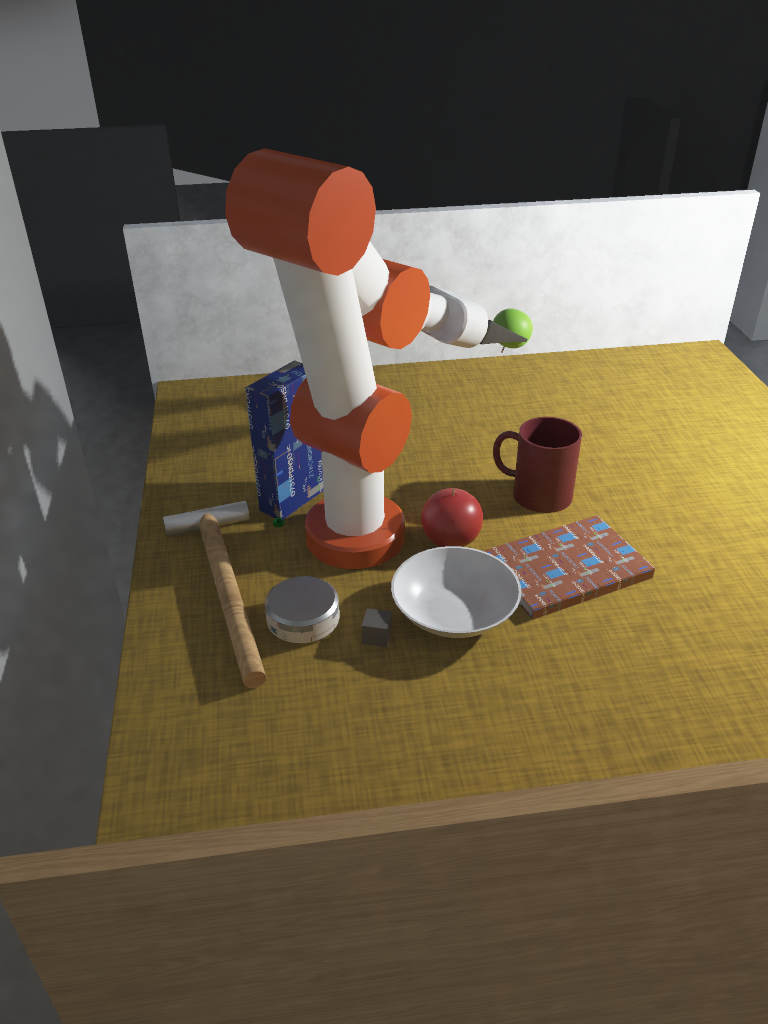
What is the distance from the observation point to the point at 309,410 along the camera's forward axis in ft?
3.33

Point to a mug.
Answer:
[541,465]

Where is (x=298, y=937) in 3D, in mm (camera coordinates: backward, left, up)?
(-662, 65, -321)

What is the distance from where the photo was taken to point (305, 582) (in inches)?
40.56

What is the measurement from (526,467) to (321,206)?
500 millimetres

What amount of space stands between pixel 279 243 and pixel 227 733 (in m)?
0.49

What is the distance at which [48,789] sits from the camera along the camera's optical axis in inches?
46.93

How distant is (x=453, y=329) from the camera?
1138 mm

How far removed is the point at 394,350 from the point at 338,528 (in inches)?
21.15

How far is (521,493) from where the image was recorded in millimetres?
1197

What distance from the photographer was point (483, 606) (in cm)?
103.9

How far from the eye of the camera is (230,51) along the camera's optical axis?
470.3cm

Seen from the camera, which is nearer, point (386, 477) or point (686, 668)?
point (686, 668)

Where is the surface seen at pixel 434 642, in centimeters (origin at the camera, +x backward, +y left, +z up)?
(-99.8, -5.8, -14.9)

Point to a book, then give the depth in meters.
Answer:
(571, 565), 1.080 meters

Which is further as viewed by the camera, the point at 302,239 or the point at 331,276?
the point at 331,276

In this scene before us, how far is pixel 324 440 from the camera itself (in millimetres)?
1015

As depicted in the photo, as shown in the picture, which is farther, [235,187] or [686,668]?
[686,668]

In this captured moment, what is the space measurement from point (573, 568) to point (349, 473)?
0.980 feet
